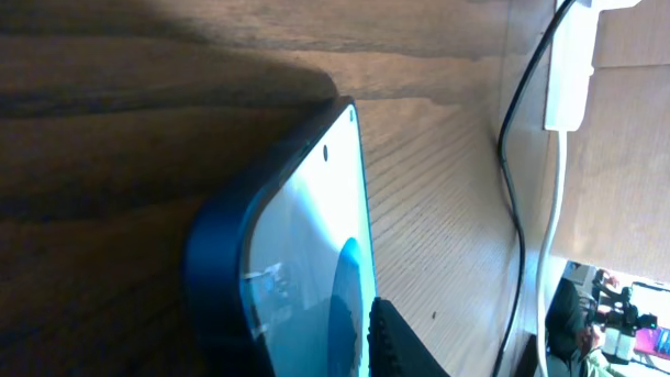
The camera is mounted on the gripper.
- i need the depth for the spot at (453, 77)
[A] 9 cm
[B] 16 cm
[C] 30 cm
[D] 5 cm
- B
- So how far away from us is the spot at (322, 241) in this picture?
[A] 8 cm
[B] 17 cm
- A
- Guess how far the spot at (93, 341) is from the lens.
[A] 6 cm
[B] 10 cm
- A
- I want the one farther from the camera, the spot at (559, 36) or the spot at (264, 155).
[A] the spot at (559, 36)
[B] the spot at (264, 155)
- A
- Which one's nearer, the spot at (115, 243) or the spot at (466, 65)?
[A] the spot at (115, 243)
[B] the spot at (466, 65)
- A
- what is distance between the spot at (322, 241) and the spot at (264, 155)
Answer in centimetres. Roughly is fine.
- 2 cm
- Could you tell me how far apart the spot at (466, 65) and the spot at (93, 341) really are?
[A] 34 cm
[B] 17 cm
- B
